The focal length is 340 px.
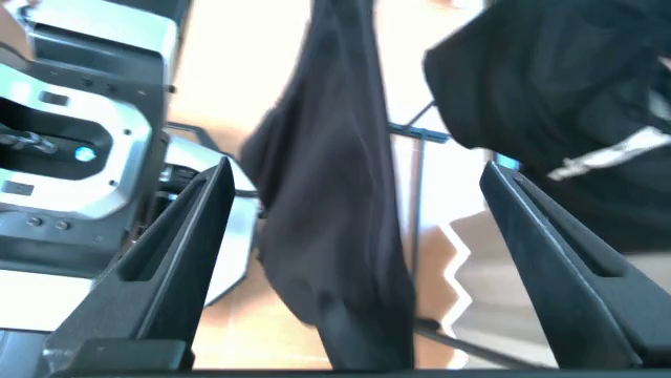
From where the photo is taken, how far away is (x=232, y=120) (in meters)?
1.117

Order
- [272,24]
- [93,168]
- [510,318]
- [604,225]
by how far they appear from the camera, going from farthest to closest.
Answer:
[272,24] > [510,318] > [604,225] > [93,168]

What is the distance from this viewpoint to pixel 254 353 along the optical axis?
3.771 feet

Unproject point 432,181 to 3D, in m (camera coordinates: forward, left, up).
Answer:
(1.395, -0.399, 0.039)

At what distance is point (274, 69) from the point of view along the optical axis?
3.897 feet

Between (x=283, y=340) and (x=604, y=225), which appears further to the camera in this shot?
(x=283, y=340)

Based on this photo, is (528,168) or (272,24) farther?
(272,24)

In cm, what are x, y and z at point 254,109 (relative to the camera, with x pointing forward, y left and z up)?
(114.1, 27.7, 27.4)

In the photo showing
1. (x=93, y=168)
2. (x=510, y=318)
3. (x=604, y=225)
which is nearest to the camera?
(x=93, y=168)

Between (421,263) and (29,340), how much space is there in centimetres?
117.2

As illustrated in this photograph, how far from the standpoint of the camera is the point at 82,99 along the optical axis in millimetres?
360

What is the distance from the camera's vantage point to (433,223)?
1.349 metres

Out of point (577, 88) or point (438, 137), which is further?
point (438, 137)

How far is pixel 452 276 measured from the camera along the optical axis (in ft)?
4.303

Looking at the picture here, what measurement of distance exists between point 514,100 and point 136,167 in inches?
21.55

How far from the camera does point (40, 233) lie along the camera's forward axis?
355 mm

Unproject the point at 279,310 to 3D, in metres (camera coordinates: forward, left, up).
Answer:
(1.190, 0.200, -0.423)

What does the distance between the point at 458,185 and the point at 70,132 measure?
1325mm

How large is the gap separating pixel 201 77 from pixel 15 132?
0.879 meters

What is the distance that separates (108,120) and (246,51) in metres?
0.921

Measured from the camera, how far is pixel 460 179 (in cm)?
142.3

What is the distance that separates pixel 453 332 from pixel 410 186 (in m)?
0.572

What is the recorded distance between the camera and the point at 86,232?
14.37 inches
